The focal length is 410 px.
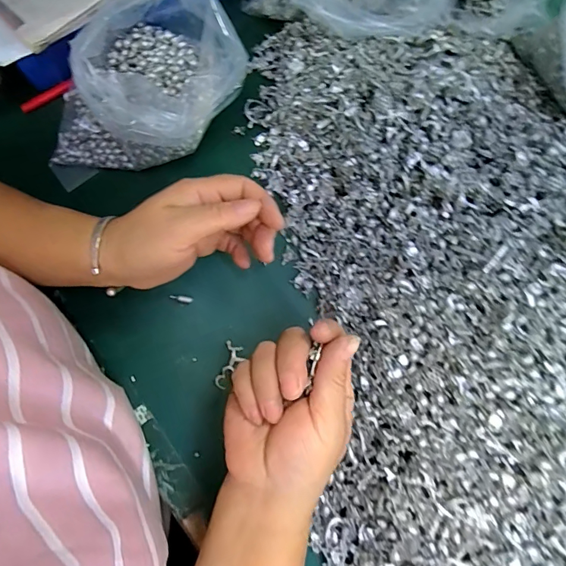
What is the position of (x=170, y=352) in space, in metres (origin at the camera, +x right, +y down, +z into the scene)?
(-0.098, 0.057, 0.355)

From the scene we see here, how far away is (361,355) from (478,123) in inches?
7.92

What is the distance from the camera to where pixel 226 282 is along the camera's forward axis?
14.58 inches

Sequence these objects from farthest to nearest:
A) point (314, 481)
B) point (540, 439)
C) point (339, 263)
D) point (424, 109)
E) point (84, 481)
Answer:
point (339, 263) → point (424, 109) → point (540, 439) → point (314, 481) → point (84, 481)

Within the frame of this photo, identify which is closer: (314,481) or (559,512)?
(314,481)

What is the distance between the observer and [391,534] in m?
0.329

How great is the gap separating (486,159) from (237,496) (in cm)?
30.2

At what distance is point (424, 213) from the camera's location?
1.104 feet

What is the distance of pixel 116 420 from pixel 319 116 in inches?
11.77

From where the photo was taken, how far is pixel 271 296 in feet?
1.220

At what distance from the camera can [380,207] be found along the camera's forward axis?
35.3 centimetres

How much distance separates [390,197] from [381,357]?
13.0 cm

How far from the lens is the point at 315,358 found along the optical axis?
10.69 inches

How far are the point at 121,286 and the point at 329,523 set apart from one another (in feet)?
0.774

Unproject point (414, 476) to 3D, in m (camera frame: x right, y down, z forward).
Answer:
(0.087, 0.129, 0.318)

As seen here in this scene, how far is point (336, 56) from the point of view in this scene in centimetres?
36.4

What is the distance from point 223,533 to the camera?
0.273 m

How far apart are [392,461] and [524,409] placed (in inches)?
3.72

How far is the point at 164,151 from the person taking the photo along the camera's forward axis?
0.363m

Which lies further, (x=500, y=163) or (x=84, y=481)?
(x=500, y=163)

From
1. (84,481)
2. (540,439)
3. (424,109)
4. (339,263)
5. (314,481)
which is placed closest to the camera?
(84,481)

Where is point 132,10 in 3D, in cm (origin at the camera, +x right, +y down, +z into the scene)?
(-13.1, -24.0, 31.6)

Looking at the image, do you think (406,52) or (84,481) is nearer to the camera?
(84,481)
